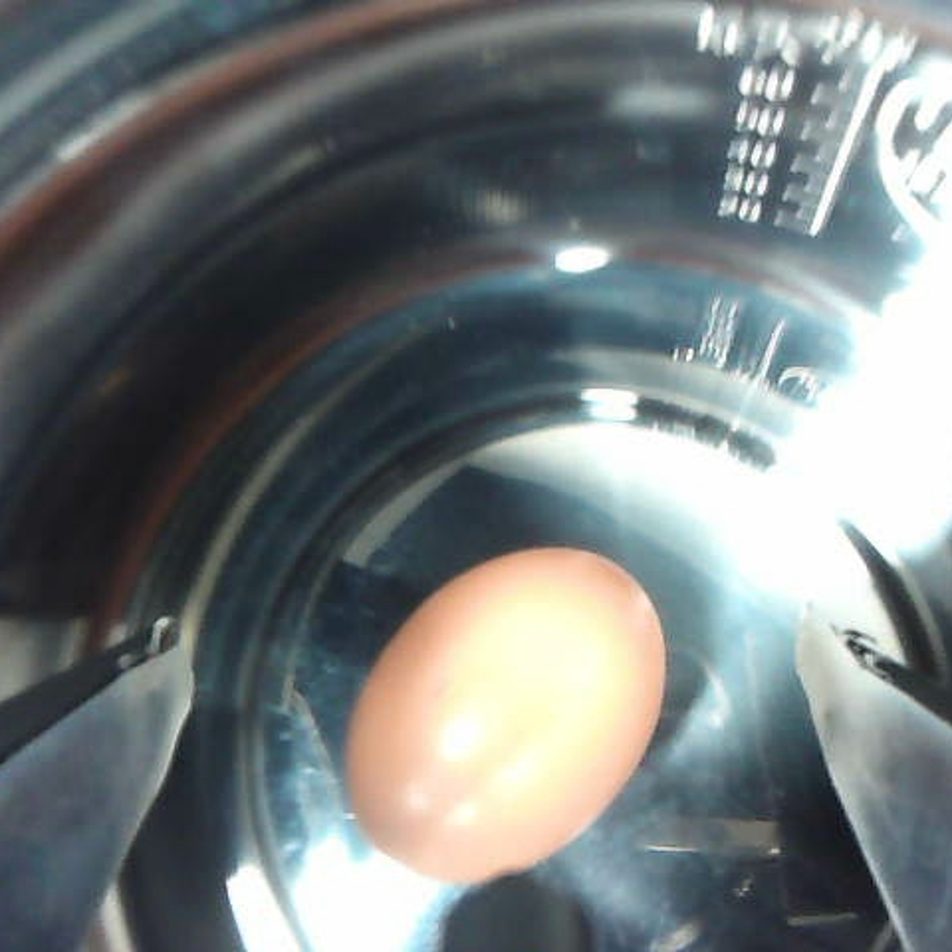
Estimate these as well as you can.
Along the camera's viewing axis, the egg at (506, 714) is 126 millimeters out.
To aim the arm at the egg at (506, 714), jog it 1 millimeter right and 5 millimeters down.
